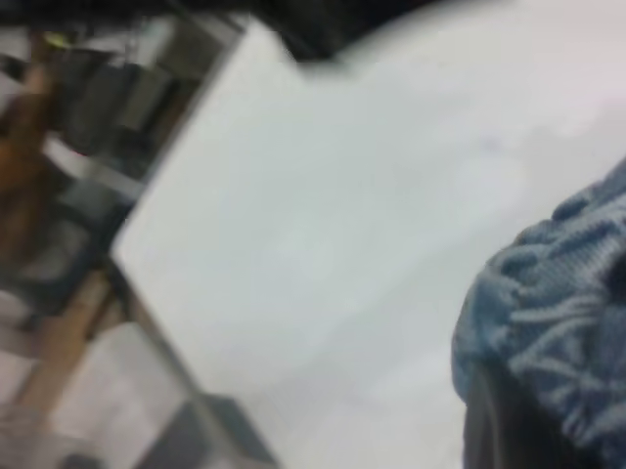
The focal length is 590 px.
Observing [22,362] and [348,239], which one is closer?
[348,239]

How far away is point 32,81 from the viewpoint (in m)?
2.14

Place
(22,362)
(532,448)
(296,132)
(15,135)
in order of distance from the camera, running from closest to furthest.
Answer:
1. (532,448)
2. (296,132)
3. (15,135)
4. (22,362)

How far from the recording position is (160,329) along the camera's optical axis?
71.3 cm

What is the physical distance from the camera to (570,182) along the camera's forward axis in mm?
401

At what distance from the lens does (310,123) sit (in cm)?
66.3

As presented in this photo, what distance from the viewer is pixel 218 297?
652mm

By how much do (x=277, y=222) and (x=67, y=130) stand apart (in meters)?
1.44

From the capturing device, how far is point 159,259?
79.1 cm

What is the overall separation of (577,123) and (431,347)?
0.19 meters

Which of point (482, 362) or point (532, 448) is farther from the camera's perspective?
point (482, 362)

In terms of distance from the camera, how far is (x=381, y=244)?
504 millimetres

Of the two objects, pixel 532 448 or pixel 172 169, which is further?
pixel 172 169

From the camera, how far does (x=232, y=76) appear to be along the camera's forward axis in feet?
2.82

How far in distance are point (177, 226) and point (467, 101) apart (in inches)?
17.14

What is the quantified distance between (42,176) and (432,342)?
75.14 inches

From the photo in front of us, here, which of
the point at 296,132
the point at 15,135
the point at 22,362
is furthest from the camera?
the point at 22,362

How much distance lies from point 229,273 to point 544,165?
356 millimetres

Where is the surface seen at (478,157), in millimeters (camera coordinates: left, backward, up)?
(-134, -468, 64)

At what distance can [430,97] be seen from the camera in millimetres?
537

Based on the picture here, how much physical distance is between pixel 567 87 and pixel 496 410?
15.55 inches

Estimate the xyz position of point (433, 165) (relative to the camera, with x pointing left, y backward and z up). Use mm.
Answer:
(-106, -499, 62)

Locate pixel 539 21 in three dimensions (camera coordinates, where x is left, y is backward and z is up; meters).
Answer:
(-0.186, -0.482, 0.176)
